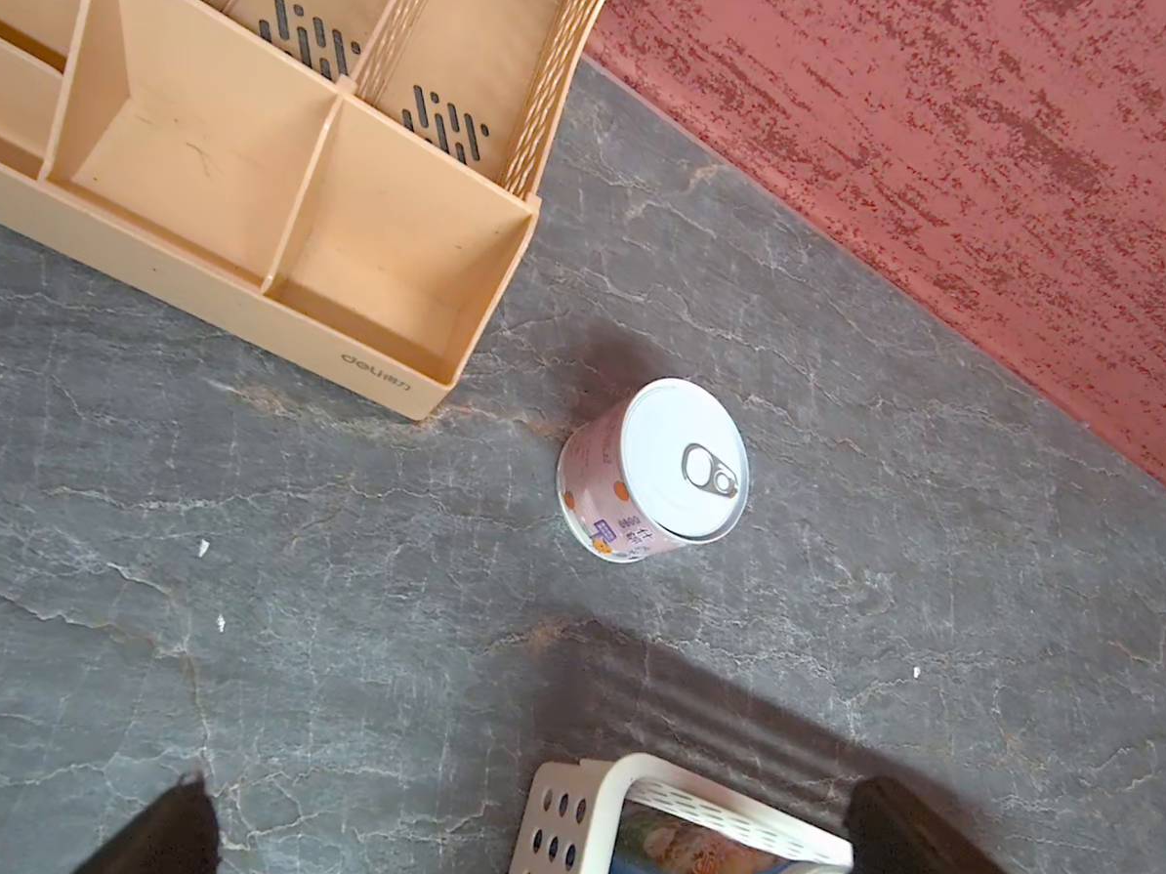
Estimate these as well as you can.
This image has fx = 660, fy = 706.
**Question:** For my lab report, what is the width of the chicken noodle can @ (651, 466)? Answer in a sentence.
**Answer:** A grasp on the chicken noodle can @ (651, 466) requires a jaw opening of about 94 mm.

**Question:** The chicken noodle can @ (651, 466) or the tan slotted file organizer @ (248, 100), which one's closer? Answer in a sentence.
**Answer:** Looking at the tan slotted file organizer @ (248, 100) and the chicken noodle can @ (651, 466), what sits nearer the lens is the tan slotted file organizer.

